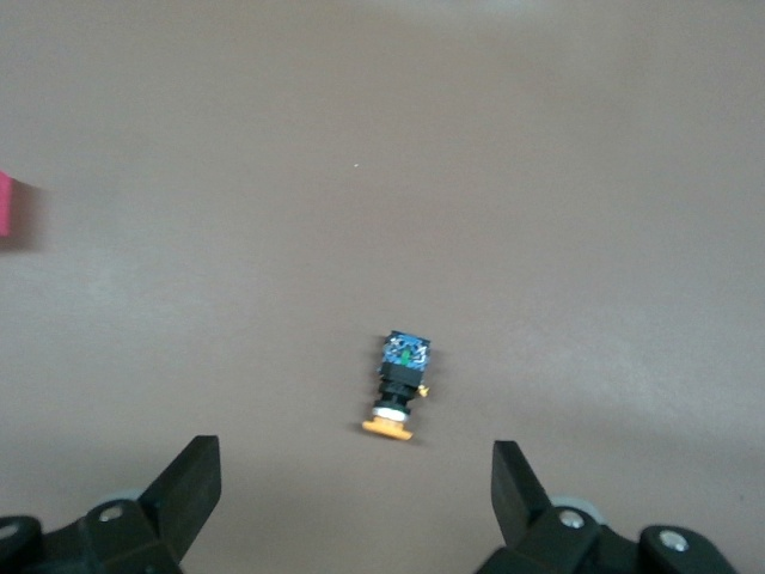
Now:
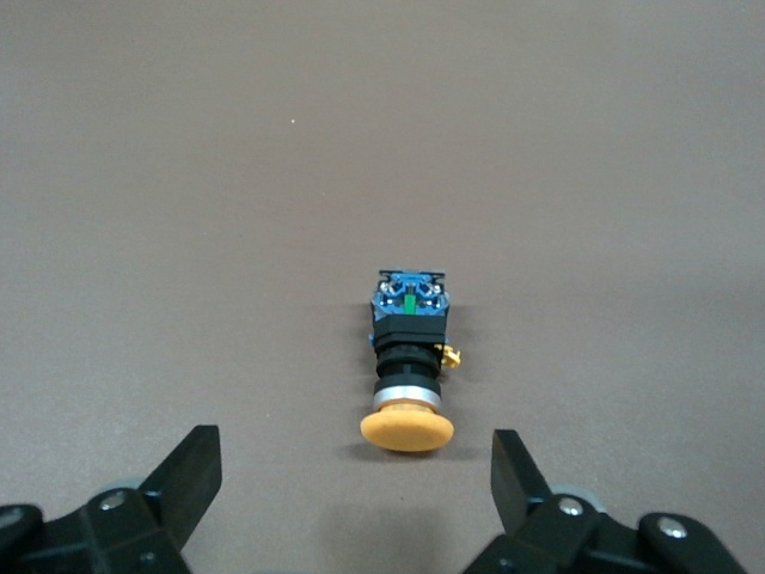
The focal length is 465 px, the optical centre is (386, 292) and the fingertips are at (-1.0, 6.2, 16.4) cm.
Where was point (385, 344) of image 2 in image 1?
[385, 379]
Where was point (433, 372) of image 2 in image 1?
[409, 399]
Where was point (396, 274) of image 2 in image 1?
[401, 335]
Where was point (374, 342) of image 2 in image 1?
[380, 373]
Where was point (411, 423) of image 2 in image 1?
[389, 433]
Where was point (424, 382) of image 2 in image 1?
[402, 408]
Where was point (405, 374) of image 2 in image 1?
[392, 402]
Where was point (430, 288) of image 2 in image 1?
[420, 348]
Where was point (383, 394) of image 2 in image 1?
[377, 410]
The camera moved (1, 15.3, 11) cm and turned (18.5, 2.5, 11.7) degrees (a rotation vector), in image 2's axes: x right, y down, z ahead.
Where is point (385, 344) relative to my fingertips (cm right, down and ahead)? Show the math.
In image 1: (385, 379)
Lens distortion: small
Without the rotation = (385, 379) rotated by (-18.5, -2.5, -11.7) degrees = (400, 550)
Disparity in y = 550 - 344 = 206 px
Pixels from centre = 550 - 292 = 258 px
Depth = (focal length * move down - pixels from centre * move ahead) / disparity = (465 * 15.3 - 258 * 11) / 206 = (7114.5 - 2838) / 206 = 4276.5 / 206 = 20.8 cm
Right of the camera = (x - centre x) * depth / focal length = (385 - 386) * 20.8 / 465 = 0.0 cm
Down from the camera = (y - centre y) * depth / focal length = (344 - 292) * 20.8 / 465 = 2.3 cm
Offset = (right, down, depth) - fingertips = (0.0, 2.3, 20.8) - (-1.0, 6.2, 16.4) = (1.0, -3.9, 4.4) cm
Between the fingers? no
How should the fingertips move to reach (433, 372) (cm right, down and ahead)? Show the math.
In image 1: (409, 399)
Lens distortion: small
Without the rotation = (409, 399) rotated by (-18.5, -2.5, -11.7) degrees = (431, 569)
Disparity in y = 569 - 372 = 197 px
Pixels from centre = 569 - 292 = 277 px
Depth = (focal length * move down - pixels from centre * move ahead) / disparity = (465 * 15.3 - 277 * 11) / 197 = (7114.5 - 3047) / 197 = 4067.5 / 197 = 20.6 cm
Right of the camera = (x - centre x) * depth / focal length = (433 - 386) * 20.6 / 465 = 2.1 cm
Down from the camera = (y - centre y) * depth / focal length = (372 - 292) * 20.6 / 465 = 3.5 cm
Offset = (right, down, depth) - fingertips = (2.1, 3.5, 20.6) - (-1.0, 6.2, 16.4) = (3.1, -2.7, 4.2) cm
Between the fingers? no
